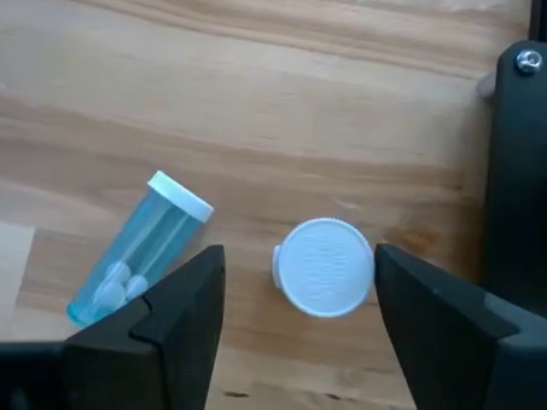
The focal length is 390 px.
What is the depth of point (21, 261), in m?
0.159
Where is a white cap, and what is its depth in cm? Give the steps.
Position in the image: (324, 254)
Opposite edges: (292, 231), (360, 303)
Span in the image = √((360 − 292)² + (303 − 231)²) = 99 px
Real span ≈ 2.5 cm
Distance = focal length × real span ÷ span in the image = 390 × 2.5 ÷ 99 = 9.8 cm
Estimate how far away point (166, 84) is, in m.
0.172
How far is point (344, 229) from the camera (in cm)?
10.5
